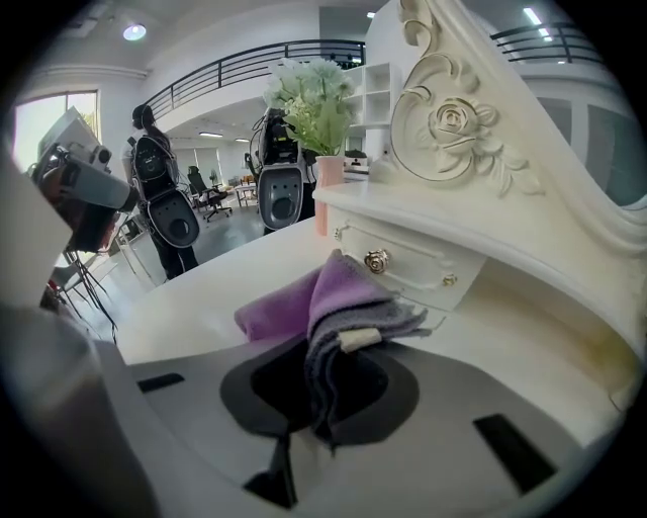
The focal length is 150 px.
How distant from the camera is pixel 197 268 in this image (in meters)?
0.197

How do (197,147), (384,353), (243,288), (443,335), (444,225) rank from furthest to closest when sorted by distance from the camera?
(197,147), (243,288), (443,335), (444,225), (384,353)

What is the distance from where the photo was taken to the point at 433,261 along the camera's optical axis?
113 mm

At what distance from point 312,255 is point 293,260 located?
0.095 feet

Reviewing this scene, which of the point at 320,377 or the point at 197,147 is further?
the point at 197,147

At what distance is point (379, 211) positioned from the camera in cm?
11.9

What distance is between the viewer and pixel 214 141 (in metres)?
3.281

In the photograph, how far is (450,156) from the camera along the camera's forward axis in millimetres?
138

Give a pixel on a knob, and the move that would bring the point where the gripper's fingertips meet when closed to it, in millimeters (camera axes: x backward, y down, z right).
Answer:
(376, 261), offset (-28, -49, 56)

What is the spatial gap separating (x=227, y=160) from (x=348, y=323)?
541.9 centimetres

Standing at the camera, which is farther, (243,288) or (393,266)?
(243,288)

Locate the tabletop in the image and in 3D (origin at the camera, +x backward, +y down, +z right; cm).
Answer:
[203,303], at (-14.6, 5.3, -13.7)

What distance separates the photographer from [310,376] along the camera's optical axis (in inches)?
3.17

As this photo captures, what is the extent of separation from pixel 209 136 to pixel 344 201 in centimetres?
573.7

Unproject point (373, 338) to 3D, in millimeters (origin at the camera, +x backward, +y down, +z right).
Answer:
(-69, 41, 25)

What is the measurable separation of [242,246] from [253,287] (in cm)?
11.4

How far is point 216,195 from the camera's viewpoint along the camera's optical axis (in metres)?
2.617

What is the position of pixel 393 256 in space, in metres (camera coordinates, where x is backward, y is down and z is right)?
(-0.135, -0.001, 0.066)

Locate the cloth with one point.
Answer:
(321, 303)

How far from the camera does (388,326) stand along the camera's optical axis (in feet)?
0.229
